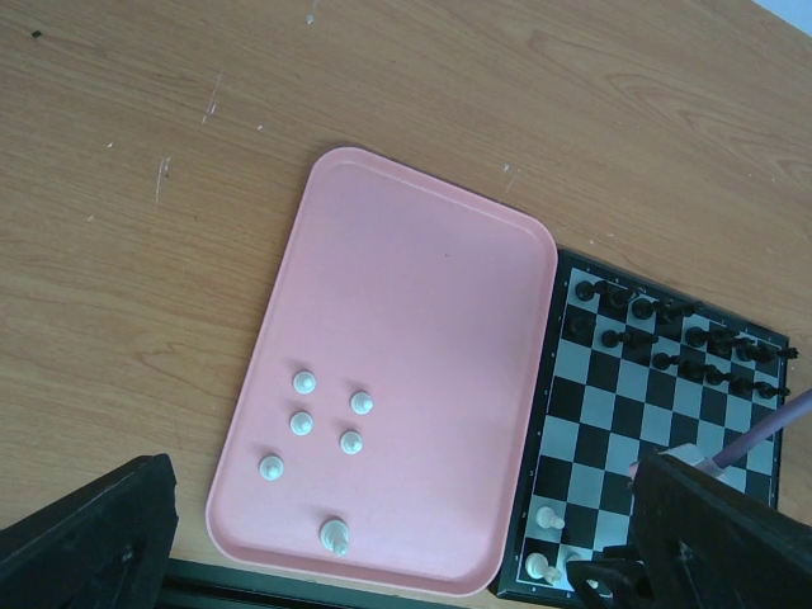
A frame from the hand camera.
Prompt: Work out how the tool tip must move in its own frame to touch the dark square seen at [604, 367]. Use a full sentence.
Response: Using the gripper's own axes, the move from the fingertips to the dark square seen at [604, 367] is 17.2 centimetres to the right, 15.4 centimetres down and 29.3 centimetres forward.

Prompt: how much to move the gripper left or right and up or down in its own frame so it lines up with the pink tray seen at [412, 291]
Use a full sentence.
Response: The in-plane displacement from the gripper axis to the pink tray seen at [412, 291] amounts to 0.7 centimetres to the right and 8.2 centimetres down.

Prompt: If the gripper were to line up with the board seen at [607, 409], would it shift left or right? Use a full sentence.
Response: With the gripper as reference, the board seen at [607, 409] sits to the right.

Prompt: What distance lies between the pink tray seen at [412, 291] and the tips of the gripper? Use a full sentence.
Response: From the end effector fingertips to the pink tray it is 30.1 centimetres.

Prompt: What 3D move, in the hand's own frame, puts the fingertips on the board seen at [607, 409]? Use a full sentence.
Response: The TCP reaches the board seen at [607, 409] after a tool-frame translation of 17.2 centimetres to the right, 18.3 centimetres down and 27.3 centimetres forward.

